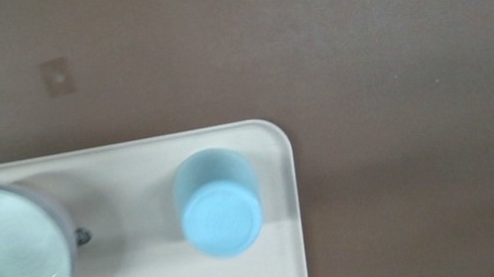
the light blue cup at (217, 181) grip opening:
5.7 centimetres.
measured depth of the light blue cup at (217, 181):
26.8 centimetres.
